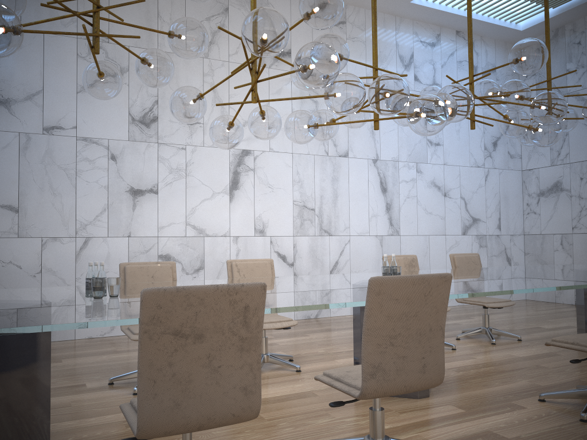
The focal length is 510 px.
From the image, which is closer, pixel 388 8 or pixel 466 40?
pixel 388 8

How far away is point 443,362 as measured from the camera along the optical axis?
99.9 inches

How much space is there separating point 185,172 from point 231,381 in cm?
521

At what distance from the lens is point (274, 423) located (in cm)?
324

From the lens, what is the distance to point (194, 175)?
697cm

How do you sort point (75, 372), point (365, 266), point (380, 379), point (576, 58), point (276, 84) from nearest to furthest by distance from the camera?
point (380, 379) → point (75, 372) → point (276, 84) → point (365, 266) → point (576, 58)

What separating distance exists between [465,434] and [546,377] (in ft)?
5.36

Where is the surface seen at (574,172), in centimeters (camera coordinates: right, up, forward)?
(494, 84, 894)

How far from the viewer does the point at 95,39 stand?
3.12 m

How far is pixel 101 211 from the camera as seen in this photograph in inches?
252

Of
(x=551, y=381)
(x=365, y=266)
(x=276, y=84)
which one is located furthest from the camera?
(x=365, y=266)

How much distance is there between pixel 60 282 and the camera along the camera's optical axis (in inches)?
243

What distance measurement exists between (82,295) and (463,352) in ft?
12.4

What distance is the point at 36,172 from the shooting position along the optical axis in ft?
20.0

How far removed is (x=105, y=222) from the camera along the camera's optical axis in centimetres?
643

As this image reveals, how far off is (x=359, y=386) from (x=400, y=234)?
6.27m

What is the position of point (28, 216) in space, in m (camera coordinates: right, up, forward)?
(-3.14, 0.04, 6.04)

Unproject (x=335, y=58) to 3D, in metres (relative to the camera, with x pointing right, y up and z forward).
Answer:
(0.25, 0.96, 3.03)

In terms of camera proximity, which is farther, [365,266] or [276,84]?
[365,266]

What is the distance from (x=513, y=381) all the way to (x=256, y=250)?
405 cm

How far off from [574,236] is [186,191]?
673cm

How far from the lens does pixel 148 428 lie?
1.89 meters

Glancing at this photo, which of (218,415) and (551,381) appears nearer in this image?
(218,415)
